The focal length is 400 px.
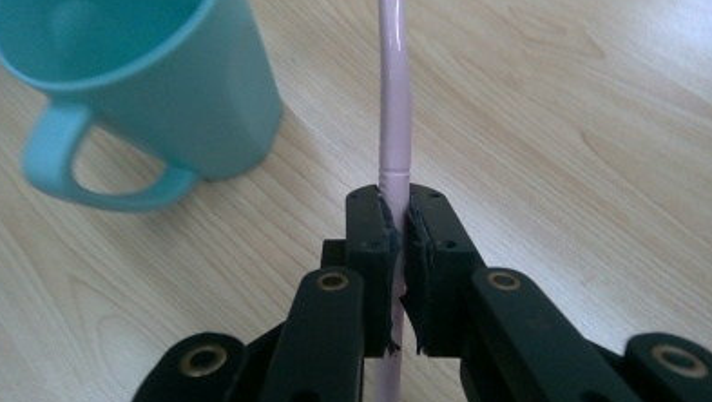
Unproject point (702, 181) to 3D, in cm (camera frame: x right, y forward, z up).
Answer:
(17.0, 19.1, 0.9)

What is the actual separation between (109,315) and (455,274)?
0.646ft

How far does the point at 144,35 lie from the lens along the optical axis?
189 millimetres

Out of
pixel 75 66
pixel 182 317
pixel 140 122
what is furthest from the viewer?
pixel 182 317

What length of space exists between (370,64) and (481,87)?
0.07 m

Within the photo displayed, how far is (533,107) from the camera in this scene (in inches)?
8.40

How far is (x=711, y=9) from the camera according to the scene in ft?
0.73

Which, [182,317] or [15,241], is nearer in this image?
[182,317]

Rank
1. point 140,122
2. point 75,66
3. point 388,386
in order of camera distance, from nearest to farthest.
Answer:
point 388,386 < point 140,122 < point 75,66

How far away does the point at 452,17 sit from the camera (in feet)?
0.78

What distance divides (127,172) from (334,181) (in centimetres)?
12.1

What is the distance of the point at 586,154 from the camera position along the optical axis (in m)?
0.20

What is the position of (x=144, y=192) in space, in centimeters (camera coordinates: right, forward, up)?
(-9.8, 18.2, 0.4)

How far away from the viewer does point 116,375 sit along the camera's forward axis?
0.19 m

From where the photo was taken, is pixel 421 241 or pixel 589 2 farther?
pixel 589 2

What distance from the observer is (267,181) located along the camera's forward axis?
0.22m

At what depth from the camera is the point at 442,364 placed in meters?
0.18

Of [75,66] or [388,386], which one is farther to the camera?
[75,66]

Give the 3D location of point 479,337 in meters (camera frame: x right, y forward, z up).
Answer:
(0.022, 0.071, -0.024)

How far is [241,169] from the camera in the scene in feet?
0.70

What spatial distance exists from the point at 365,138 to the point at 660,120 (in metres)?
0.16

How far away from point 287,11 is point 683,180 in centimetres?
24.3
